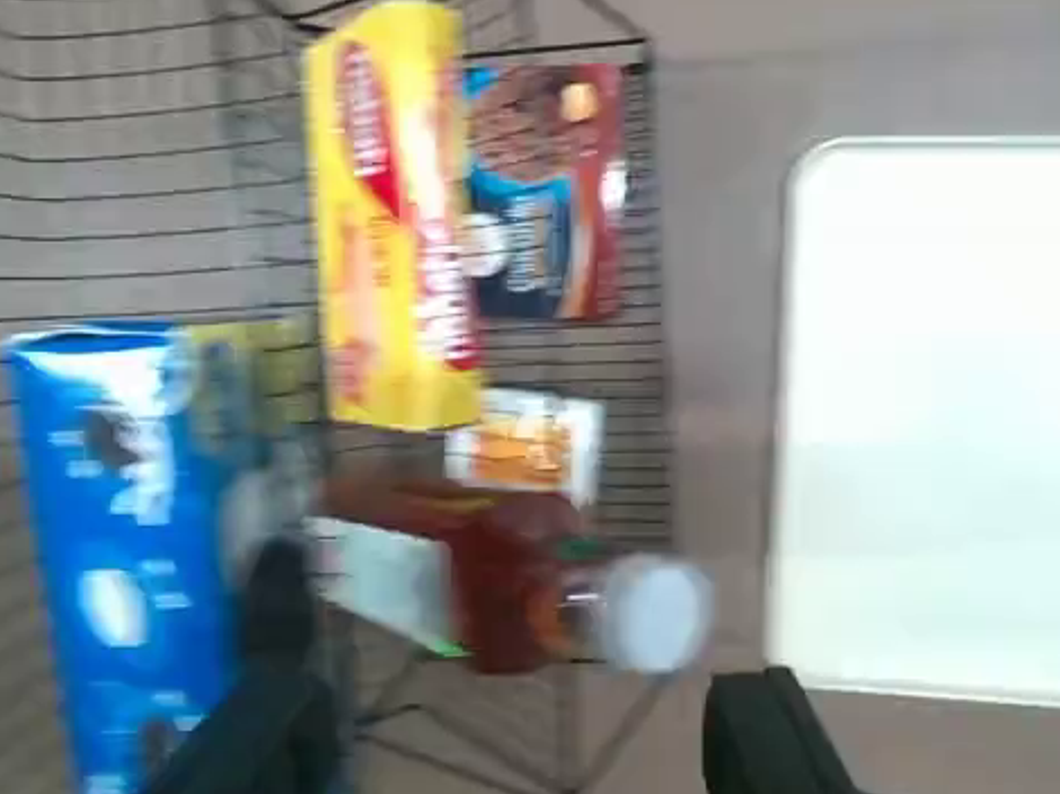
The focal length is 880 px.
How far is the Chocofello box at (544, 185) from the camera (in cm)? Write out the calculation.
True size ~ 15.5 cm
Edges: (543, 316), (546, 66)
Apparent size = sqrt((546 - 543)**2 + (316 - 66)**2) = 250 px
Depth = focal length * true size / apparent size = 880 * 15.5 / 250 = 54.6 cm
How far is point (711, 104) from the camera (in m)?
0.59
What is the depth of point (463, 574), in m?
0.35
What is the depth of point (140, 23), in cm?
64.2
